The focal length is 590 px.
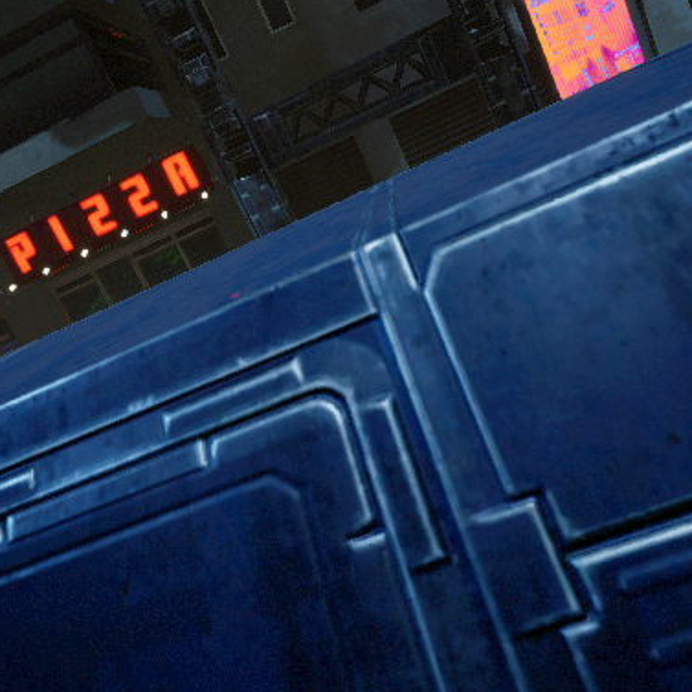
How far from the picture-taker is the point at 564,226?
0.67 meters

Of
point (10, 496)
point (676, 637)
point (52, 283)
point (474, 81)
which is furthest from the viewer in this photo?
point (52, 283)

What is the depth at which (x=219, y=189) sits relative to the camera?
12.1m

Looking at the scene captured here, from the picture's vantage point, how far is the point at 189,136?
38.5 feet

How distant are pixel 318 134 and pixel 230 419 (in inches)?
384

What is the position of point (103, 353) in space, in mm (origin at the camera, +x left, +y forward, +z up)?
(368, 894, -7)

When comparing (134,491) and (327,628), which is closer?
(327,628)

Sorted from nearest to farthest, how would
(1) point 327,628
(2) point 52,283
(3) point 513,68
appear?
1. (1) point 327,628
2. (3) point 513,68
3. (2) point 52,283

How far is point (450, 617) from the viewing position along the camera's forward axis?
0.61 meters

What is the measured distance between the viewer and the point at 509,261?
68 cm

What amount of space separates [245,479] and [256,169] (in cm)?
1069

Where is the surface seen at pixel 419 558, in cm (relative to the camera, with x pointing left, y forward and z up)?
(-7, 63, -21)

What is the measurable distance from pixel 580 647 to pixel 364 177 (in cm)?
1195

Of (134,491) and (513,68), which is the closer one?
(134,491)

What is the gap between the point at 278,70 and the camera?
1120 cm

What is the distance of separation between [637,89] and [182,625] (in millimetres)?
1124

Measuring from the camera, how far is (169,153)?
1189cm

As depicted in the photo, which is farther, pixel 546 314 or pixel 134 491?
pixel 134 491

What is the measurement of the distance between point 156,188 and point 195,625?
40.6 feet

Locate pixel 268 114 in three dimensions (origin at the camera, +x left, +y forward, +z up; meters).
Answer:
(1.33, 9.69, 4.00)

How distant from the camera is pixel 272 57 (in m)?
11.1

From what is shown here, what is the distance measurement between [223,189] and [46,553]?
1207 centimetres

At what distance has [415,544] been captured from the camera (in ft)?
2.08
